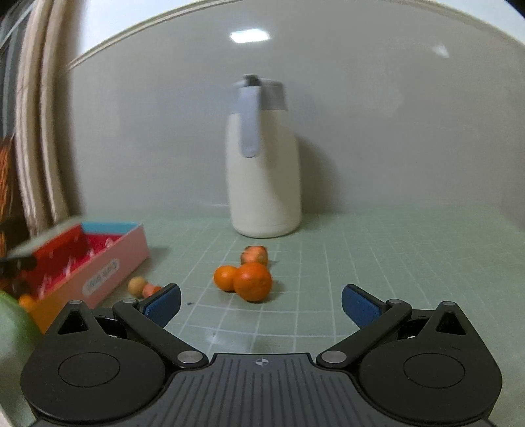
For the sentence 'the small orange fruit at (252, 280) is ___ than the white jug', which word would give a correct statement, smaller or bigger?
smaller

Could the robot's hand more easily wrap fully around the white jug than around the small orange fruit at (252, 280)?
no

